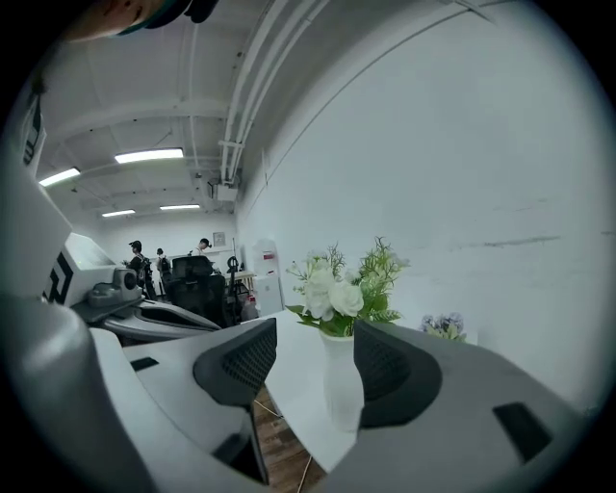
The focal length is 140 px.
Operator: Estimate how far from the lens the point at x=432, y=321 is. Answer in inches.
Robot: approximately 18.1 in
Operator: Estimate how far from the lens the point at x=430, y=315 is. Answer in inches.
Robot: approximately 19.0 in
Operator: Estimate how far from the lens the point at x=272, y=211 is. Answer in inches.
Robot: approximately 79.0 in
Operator: Estimate how far from the lens the point at x=291, y=177 is. Answer in inches.
Robot: approximately 58.0 in
Operator: Estimate how far from the lens the point at x=440, y=296 is. Answer in inches.
Robot: approximately 17.9 in
Operator: Estimate how far from the lens the point at x=391, y=135 is. Answer in inches.
Robot: approximately 22.3 in
